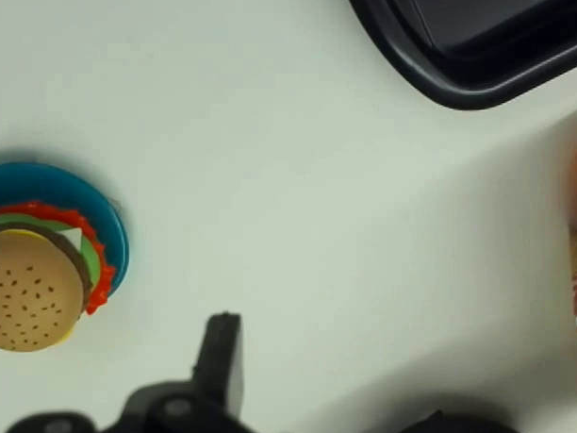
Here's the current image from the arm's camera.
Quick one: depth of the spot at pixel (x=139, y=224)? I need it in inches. About 15.6 in.
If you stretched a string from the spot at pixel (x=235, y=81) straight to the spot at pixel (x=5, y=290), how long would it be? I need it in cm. About 15.5 cm.
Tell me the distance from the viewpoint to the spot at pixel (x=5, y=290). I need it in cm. About 34.0 cm.
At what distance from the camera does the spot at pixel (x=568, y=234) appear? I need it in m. About 0.399 m.
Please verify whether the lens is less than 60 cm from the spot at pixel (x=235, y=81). Yes.
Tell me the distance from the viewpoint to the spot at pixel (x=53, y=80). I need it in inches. About 14.1 in.
